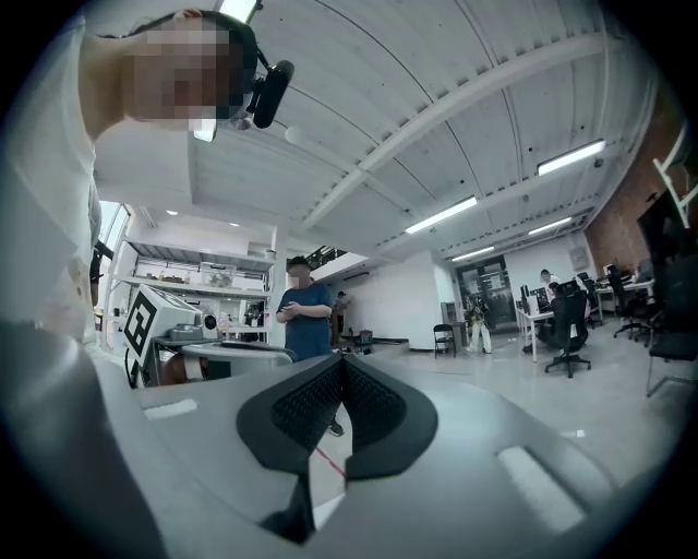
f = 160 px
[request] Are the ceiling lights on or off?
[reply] The ceiling lights are on.
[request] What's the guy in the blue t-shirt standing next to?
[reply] White shelving unit
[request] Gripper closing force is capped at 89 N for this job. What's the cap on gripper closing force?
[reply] The closing force is capped at 89 N.
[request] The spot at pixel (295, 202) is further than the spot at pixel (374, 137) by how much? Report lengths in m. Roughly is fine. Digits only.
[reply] 1.0
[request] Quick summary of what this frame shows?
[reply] A fisheye view past a gripper's black ridged fingers into a bright workshop-style office with several people, shelving, desks and office chairs.
